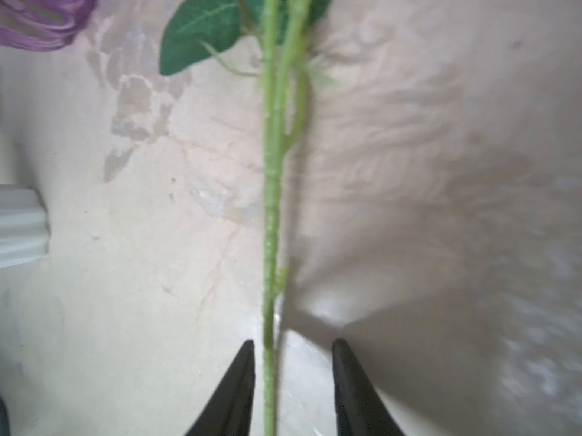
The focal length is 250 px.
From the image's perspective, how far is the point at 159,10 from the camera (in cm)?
12.3

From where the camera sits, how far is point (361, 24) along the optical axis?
84 mm

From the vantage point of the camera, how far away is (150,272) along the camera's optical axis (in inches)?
5.91

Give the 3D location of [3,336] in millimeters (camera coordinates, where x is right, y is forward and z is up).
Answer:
(-321, 285, -124)

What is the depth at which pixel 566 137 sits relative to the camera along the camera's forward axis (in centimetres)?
6.5

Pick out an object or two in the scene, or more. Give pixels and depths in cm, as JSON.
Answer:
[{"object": "stem", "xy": [270, 226], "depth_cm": 10.3}]

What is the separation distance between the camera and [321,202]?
97 millimetres

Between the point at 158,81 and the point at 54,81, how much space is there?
10.6cm

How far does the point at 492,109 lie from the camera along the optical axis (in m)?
0.071

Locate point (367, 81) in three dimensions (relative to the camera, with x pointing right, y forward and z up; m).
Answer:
(0.026, 0.085, 0.044)

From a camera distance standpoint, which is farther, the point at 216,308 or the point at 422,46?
the point at 216,308

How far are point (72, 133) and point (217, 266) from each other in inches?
5.55

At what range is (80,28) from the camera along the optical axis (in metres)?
0.151

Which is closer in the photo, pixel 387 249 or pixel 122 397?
pixel 387 249

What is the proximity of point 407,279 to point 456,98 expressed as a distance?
56 millimetres

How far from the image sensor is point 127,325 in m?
0.168

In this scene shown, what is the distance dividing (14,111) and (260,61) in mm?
237

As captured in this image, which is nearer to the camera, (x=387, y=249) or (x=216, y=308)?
(x=387, y=249)
